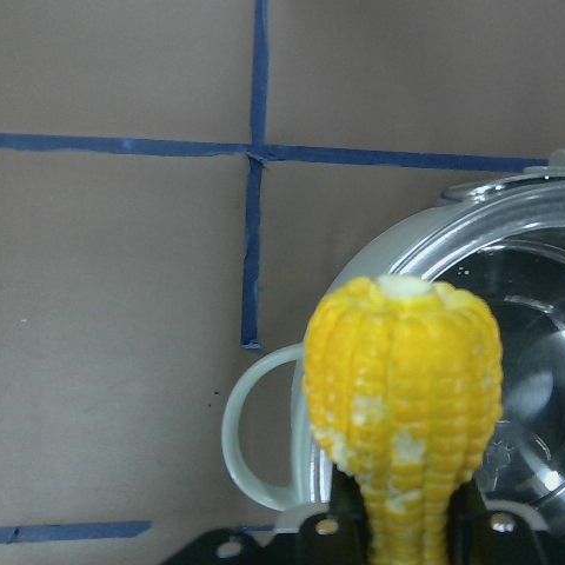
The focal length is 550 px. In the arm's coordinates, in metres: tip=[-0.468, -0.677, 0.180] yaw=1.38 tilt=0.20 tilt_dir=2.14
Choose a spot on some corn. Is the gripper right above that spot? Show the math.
Corn: pixel (403, 381)
Spot straight below the gripper: (397, 480)
Gap right in the image ≈ -0.004 m
Gap up in the image ≈ 0.034 m
Image right, in the arm's axes = (cos(yaw), sin(yaw)) = (cos(1.38), sin(1.38)) = (0.190, 0.982)
Image up, in the arm's axes = (-sin(yaw), cos(yaw)) = (-0.982, 0.190)
Move = gap right × image right + gap up × image up = -0.004 × (0.190, 0.982) + 0.034 × (-0.982, 0.190) = (-0.034, 0.003) m
Goal = tip + move = (-0.468, -0.677) + (-0.034, 0.003) = (-0.502, -0.674) m
Distance to move = √((-0.034)² + 0.003²) = 0.034 m
Lined up (within 0.02 m)? 0.034 ≥ 0.02, so no
